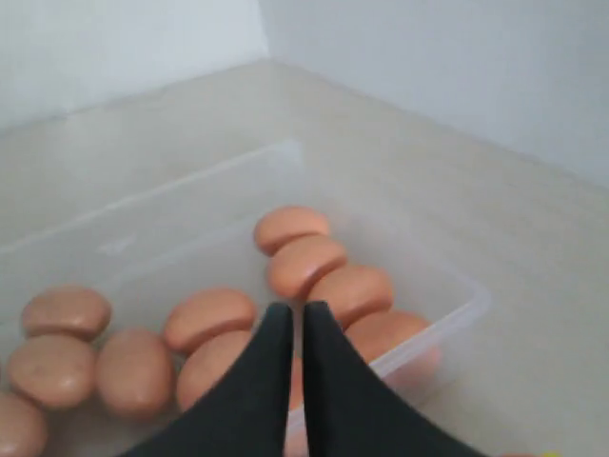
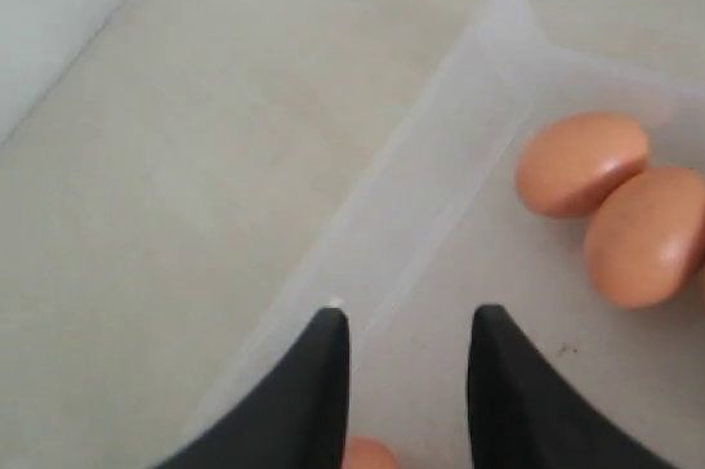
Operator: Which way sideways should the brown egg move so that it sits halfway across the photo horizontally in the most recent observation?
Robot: left
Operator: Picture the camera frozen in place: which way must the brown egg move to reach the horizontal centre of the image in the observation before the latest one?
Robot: right
